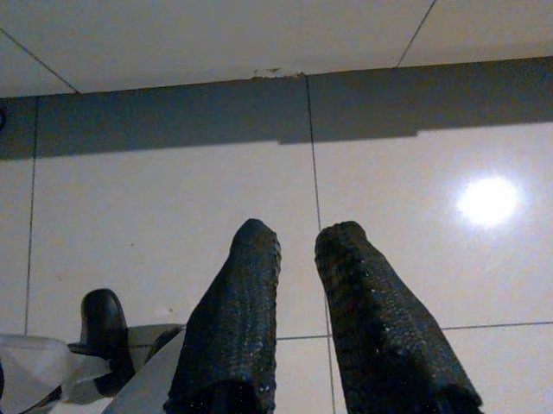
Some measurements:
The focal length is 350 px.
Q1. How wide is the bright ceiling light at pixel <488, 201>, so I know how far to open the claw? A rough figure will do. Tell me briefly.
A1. Approximately 4 inches.

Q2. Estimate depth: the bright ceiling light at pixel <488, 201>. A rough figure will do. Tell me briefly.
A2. It's 26 inches away.

